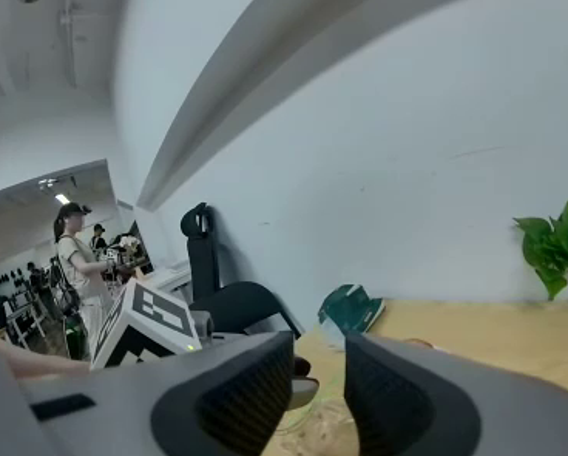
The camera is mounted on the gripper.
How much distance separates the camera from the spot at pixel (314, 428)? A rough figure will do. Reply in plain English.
Roughly 29 centimeters.
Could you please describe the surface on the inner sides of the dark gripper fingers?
The inner sides have a ridged, grid-like texture.
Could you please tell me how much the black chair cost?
Sorry, the photo can't show that.
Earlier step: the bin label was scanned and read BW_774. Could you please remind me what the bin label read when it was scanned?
It read BW_774.
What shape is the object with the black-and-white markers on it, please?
Roughly a cube or box.
